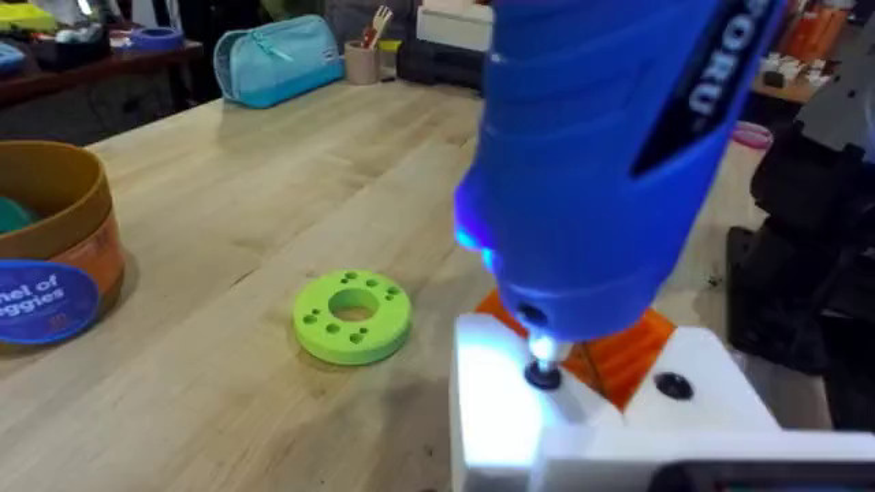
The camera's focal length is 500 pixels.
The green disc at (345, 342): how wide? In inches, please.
For the green disc at (345, 342), the width is 3.4 in.
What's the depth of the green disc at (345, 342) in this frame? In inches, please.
Seen from the camera, the green disc at (345, 342) lies at a depth of 13.8 in.
